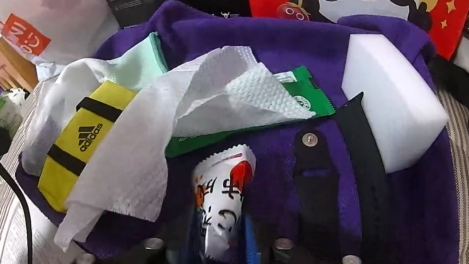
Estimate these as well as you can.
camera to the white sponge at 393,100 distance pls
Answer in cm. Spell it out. nine centimetres
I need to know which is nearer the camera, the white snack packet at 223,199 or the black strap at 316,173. the white snack packet
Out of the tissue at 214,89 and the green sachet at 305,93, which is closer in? the tissue
